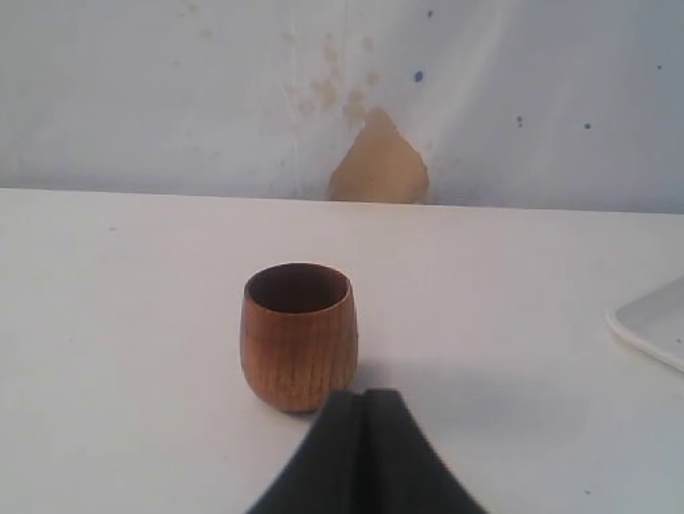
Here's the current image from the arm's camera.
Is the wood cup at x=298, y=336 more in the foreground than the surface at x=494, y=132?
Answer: Yes.
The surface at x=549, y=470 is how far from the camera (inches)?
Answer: Estimated at 14.7 inches.
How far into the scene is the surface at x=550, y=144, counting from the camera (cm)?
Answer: The surface at x=550, y=144 sits about 68.7 centimetres away.
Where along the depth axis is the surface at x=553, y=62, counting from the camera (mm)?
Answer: 647 millimetres or so.
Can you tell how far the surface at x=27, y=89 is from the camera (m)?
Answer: The camera is 0.685 metres from the surface at x=27, y=89.
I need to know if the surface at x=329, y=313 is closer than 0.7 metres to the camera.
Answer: Yes.
